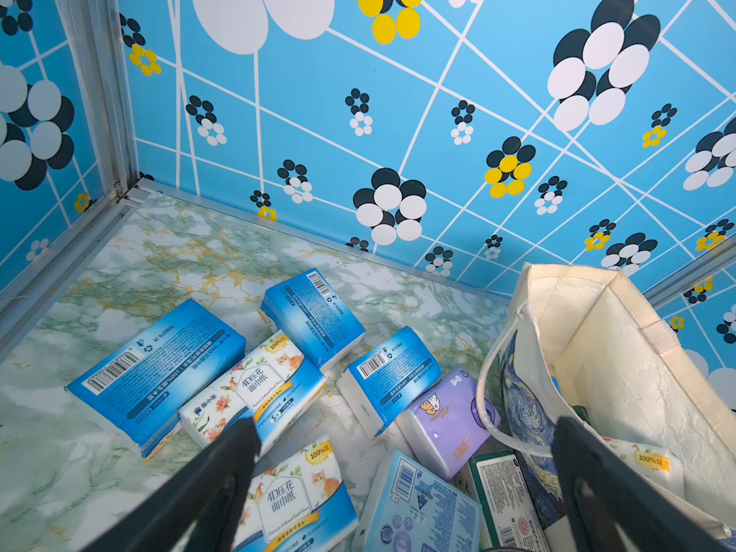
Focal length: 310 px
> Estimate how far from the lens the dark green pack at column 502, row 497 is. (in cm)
Around 42.1 cm.
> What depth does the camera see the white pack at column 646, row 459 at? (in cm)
Roughly 35.1 cm.
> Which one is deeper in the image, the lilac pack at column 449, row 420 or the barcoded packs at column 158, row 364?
The lilac pack is more distant.
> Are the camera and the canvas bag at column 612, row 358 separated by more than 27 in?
No.
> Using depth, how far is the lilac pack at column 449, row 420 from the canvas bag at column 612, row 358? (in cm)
They're about 28.9 cm apart.
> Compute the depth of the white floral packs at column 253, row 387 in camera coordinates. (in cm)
About 38.0 cm.
